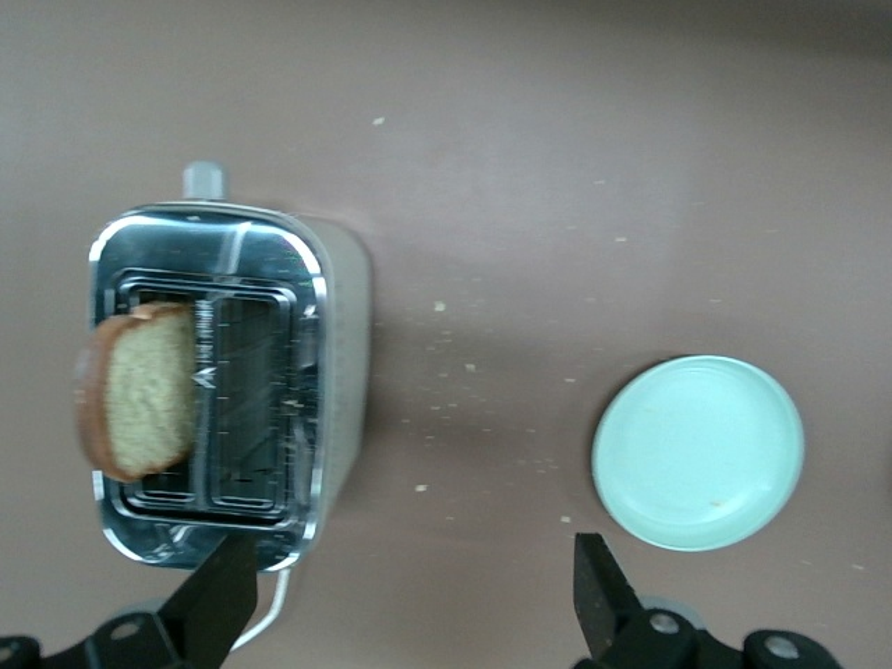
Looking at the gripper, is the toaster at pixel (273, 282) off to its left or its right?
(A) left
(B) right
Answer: (A)
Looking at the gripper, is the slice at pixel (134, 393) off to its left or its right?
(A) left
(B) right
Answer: (A)
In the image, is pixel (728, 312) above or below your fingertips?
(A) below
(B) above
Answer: (B)
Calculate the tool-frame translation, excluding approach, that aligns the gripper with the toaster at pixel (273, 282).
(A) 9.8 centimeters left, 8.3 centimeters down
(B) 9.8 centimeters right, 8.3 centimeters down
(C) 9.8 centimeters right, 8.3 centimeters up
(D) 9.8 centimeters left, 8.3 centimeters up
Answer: (D)
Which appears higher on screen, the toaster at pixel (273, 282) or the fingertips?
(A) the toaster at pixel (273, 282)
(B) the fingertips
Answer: (A)
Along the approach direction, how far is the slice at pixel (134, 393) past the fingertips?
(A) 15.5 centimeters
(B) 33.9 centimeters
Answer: (A)
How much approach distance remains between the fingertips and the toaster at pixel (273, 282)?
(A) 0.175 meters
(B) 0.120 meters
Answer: (A)
